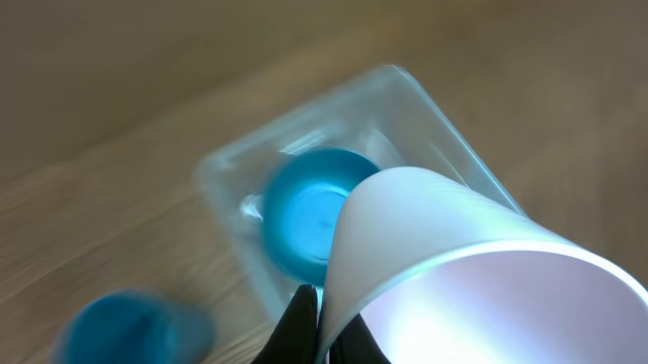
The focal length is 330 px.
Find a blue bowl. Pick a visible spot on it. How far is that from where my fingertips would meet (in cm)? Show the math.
Where the fingertips would meet: at (322, 299), depth ≈ 9.5 cm
Blue bowl: at (311, 185), depth ≈ 44.8 cm
Ahead = object depth − fingertip depth = 44.8 − 9.5 = 35.3 cm
Right of the fingertips ≈ -1.9 cm
Down from the fingertips ≈ -3.0 cm
Distance = √(ahead² + right² + down²) = √(35.3² + (-1.9)² + (-3.0)²) = 35.5 cm
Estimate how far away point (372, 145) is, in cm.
52.1
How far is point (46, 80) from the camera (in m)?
0.517
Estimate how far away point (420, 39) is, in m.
0.601
